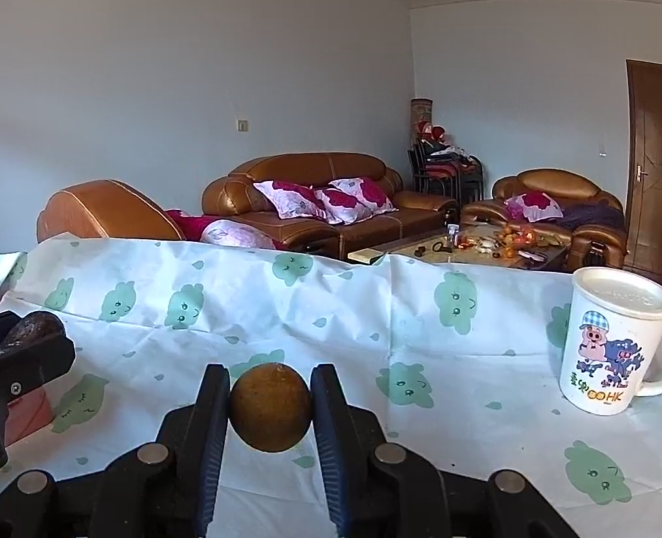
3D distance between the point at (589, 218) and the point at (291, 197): 2.54 meters.
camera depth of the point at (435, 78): 4.29 meters.
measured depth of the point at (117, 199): 1.32 meters.
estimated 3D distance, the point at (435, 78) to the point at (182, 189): 3.32 meters.
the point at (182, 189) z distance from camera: 2.66 meters.
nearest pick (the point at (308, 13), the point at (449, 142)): The point at (308, 13).
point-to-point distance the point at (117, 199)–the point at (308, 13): 2.84 meters.
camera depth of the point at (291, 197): 2.58 meters.
